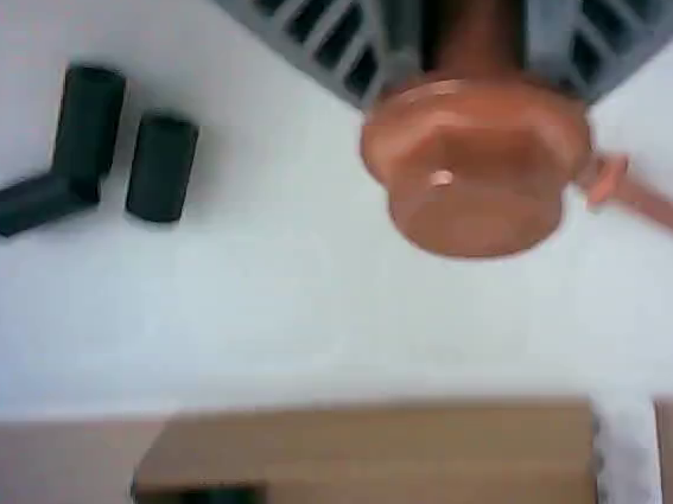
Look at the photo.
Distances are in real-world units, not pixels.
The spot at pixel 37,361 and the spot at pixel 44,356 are 0.4 centimeters apart.
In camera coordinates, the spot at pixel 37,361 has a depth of 30.1 centimeters.
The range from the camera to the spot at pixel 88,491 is 28.5 centimeters.
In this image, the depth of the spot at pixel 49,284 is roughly 31.5 centimeters.
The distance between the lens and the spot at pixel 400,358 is 33.3 centimeters.
